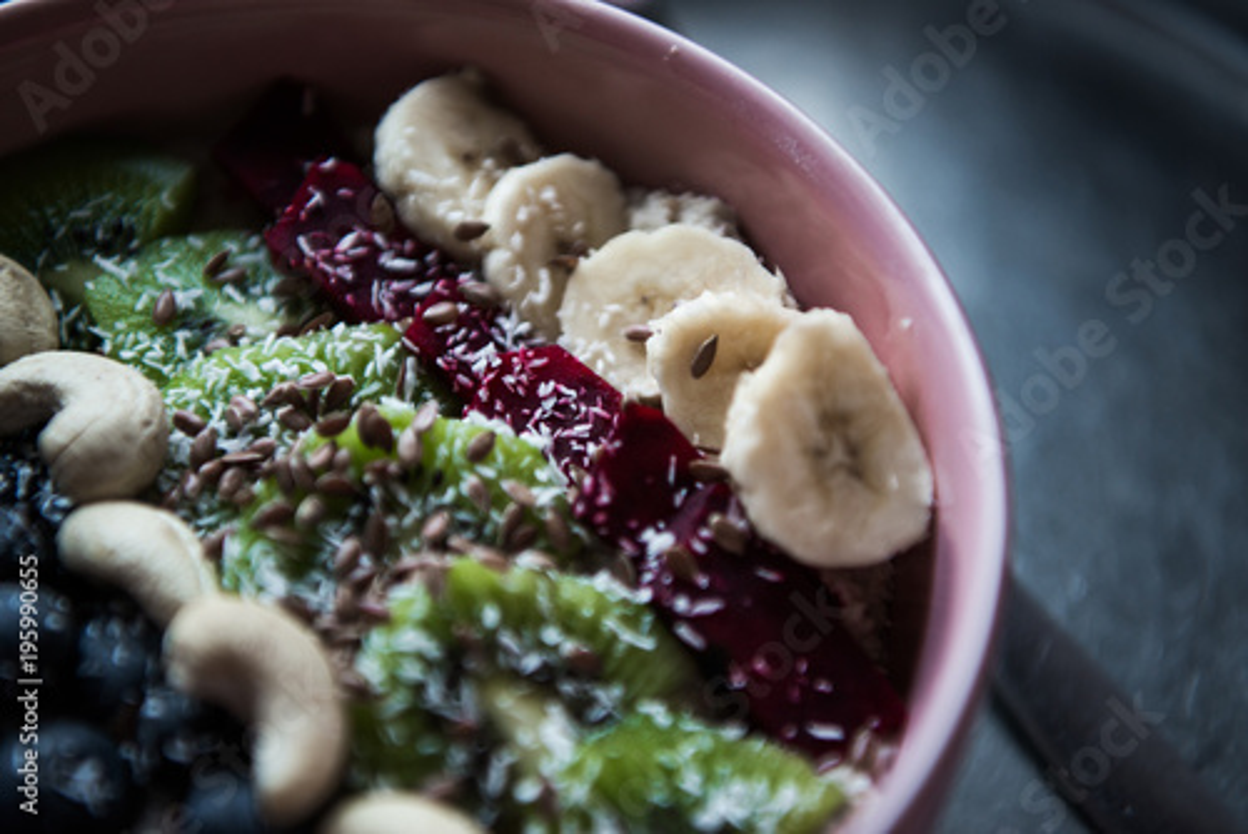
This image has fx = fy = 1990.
The scene depth at the kiwi slice located at (x=403, y=500) is 0.249 meters.
The distance between the lens and the surface at (x=8, y=315) is 0.270 meters.
The estimated depth of the banana slice located at (x=827, y=448) from the camera is 0.250 meters.
From where the picture was taken, the cashew nut located at (x=265, y=695) is about 0.219 meters away.
In this image, the depth of the blueberry located at (x=116, y=660) is roughly 0.236 meters.
The distance from the camera to the surface at (x=445, y=510) is 0.249 meters.
The z-distance from the camera to the surface at (x=1179, y=410) is 0.325 meters.
The cashew nut located at (x=265, y=695) and the blueberry located at (x=116, y=660) are 0.027 meters apart.
